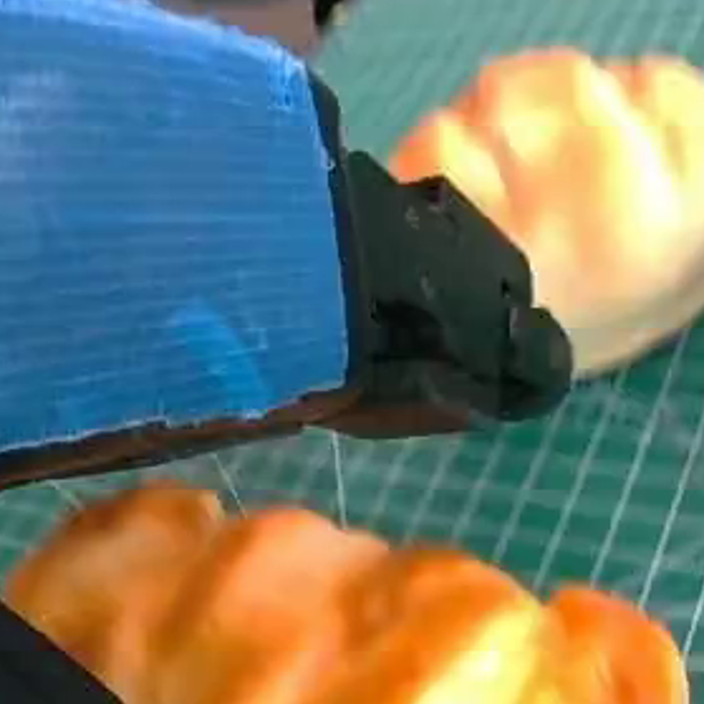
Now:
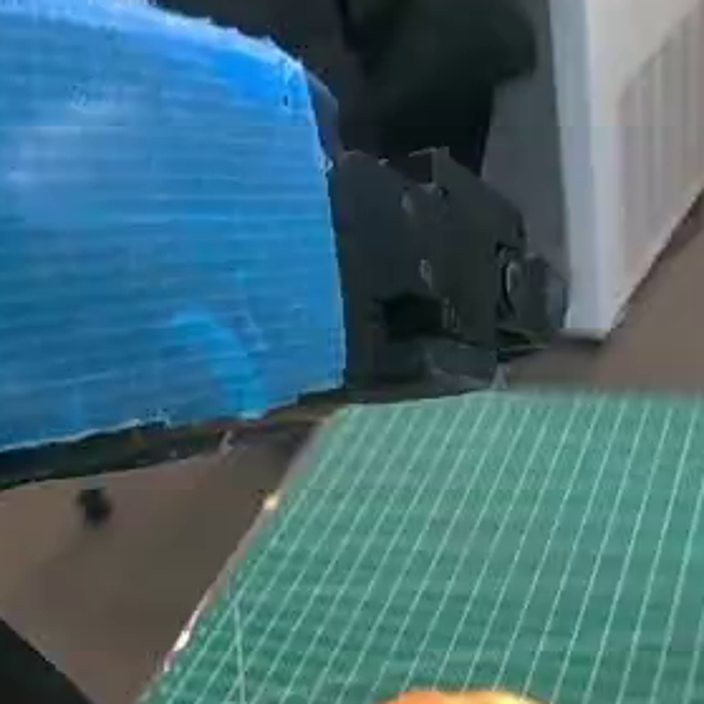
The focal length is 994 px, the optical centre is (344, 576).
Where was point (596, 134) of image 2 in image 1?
out of view
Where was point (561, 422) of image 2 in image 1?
out of view
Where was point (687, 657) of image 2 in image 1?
out of view
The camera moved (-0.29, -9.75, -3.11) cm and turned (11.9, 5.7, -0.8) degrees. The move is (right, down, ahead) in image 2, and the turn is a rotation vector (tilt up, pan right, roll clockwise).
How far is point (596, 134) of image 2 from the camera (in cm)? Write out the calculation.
In image 1: out of view, so can't triangulate
Estimated depth: about 145.3 cm
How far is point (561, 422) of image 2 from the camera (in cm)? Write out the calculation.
In image 1: out of view, so can't triangulate
Estimated depth: about 41.5 cm
